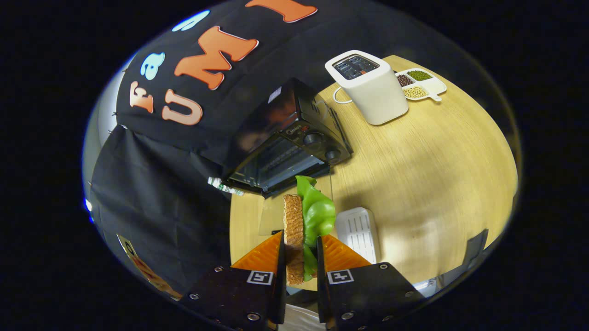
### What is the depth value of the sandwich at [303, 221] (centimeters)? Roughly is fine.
13 centimeters

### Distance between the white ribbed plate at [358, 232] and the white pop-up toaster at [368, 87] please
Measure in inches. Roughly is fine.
12 inches

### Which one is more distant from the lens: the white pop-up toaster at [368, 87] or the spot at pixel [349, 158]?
the spot at pixel [349, 158]

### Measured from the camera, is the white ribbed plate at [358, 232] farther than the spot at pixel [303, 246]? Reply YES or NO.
YES

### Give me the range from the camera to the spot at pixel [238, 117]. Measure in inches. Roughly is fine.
29 inches

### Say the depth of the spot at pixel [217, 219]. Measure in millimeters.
941 millimeters

